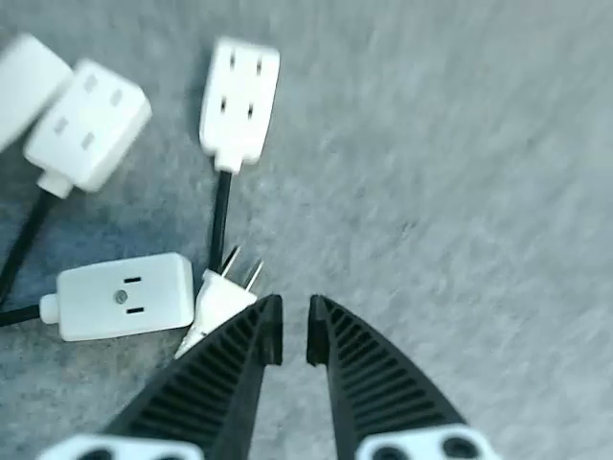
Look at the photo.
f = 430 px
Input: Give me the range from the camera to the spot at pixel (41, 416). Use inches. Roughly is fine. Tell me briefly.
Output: Estimated at 7 inches.
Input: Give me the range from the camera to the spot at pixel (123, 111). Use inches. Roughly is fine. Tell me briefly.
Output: Estimated at 7 inches.
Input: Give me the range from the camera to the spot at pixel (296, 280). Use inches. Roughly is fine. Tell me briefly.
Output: Estimated at 8 inches.
